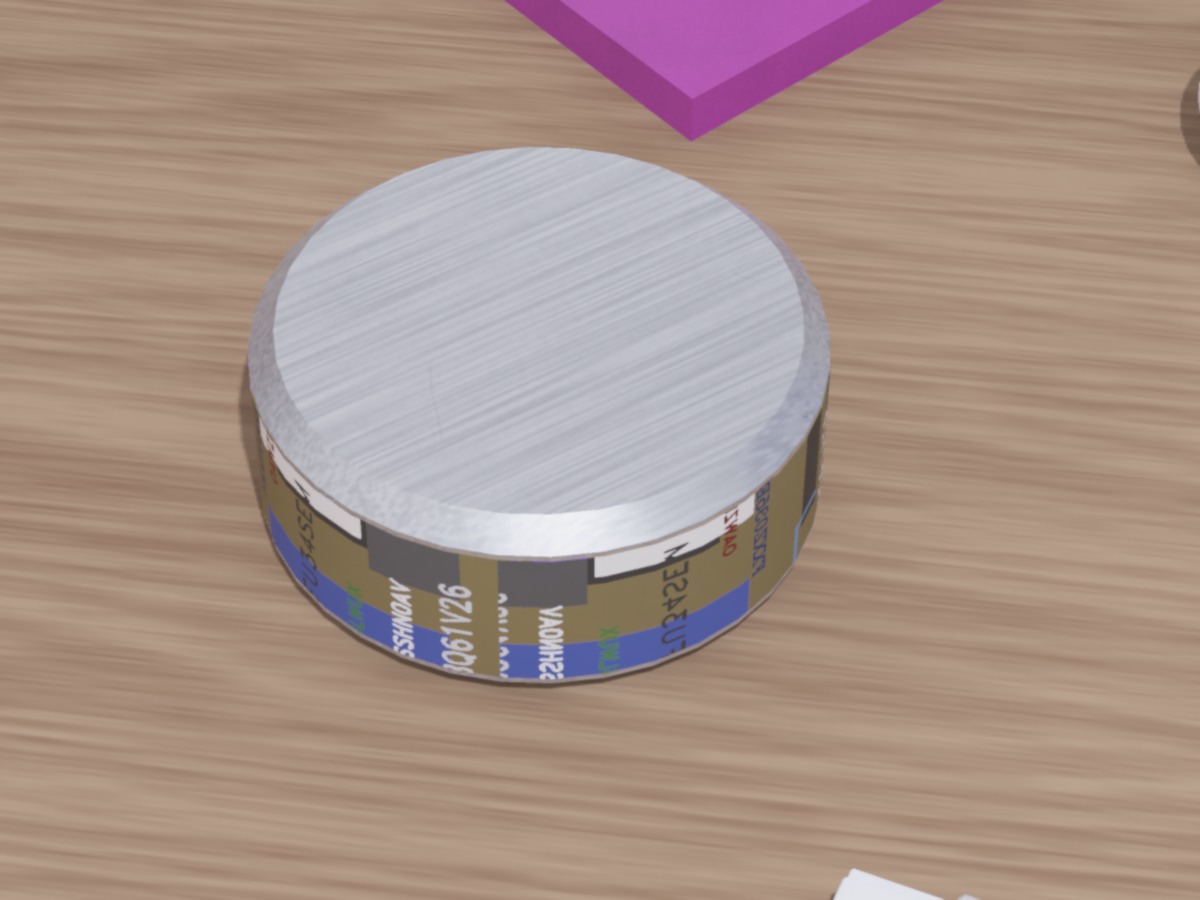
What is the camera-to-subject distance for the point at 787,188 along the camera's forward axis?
0.539m

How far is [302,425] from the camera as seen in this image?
1.481 feet

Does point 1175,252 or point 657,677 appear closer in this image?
point 657,677

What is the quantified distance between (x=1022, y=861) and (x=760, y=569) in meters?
0.057

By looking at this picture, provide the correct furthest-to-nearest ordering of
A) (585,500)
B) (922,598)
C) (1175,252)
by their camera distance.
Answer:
1. (1175,252)
2. (922,598)
3. (585,500)

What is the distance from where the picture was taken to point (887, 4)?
0.563 m

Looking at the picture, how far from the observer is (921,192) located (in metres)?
0.538

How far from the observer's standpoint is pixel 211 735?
1.498 feet

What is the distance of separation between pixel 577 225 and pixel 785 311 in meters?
0.036

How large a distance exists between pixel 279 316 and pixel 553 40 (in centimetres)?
11.9

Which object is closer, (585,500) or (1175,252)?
(585,500)

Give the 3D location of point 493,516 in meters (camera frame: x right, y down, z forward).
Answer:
(-0.015, 0.009, 0.439)

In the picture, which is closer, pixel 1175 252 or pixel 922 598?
pixel 922 598

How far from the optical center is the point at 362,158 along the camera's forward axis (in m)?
0.544

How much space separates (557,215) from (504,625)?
6.8 centimetres

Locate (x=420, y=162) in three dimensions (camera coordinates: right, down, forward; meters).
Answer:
(-0.030, -0.049, 0.543)

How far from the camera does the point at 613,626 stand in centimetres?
45.2

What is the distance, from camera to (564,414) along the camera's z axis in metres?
0.452

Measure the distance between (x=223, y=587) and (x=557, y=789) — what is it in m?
0.063

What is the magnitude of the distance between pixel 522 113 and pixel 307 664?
127 mm

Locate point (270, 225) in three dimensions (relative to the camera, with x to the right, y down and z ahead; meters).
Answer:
(-0.055, -0.037, 0.532)

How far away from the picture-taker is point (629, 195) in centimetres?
48.5

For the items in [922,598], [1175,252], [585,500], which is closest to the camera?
[585,500]
